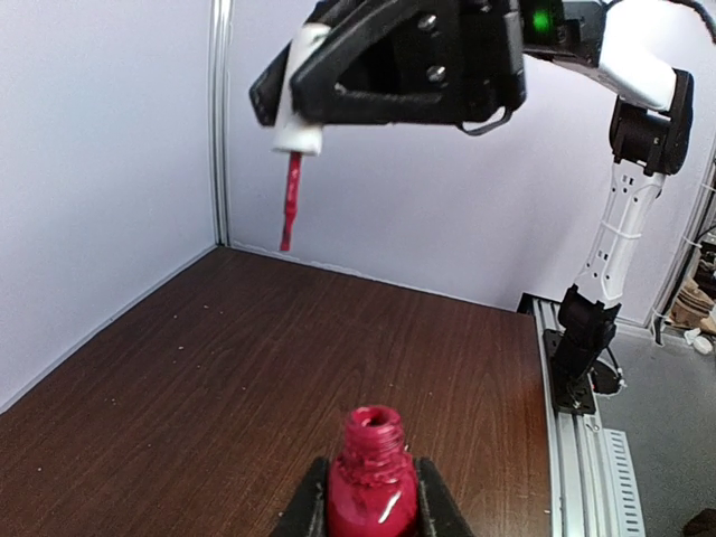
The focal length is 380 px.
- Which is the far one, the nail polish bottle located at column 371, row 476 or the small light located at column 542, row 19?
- the small light
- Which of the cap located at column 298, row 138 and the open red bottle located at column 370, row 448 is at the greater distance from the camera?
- the cap
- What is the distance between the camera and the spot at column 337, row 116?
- about 11 cm
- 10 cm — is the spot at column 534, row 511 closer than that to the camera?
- no
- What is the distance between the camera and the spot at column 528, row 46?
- about 21 cm
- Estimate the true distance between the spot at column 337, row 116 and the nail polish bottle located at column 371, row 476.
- about 10 cm
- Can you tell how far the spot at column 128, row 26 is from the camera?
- about 45 cm
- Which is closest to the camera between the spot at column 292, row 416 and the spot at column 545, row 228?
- the spot at column 292, row 416
